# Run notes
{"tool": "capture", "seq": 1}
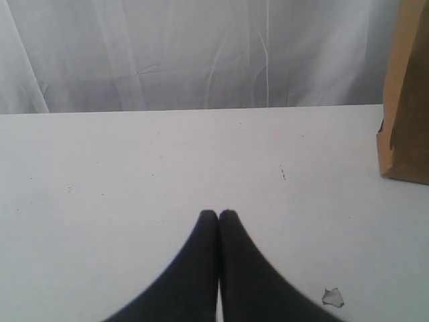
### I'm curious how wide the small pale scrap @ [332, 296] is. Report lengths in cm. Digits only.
2.0

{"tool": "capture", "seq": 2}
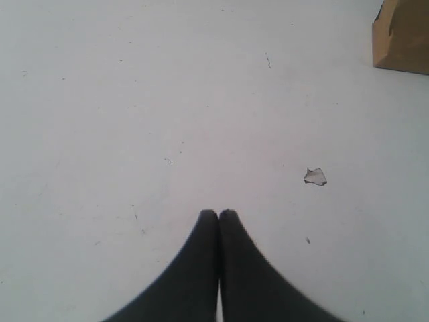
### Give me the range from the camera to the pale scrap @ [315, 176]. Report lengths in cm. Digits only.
31.4

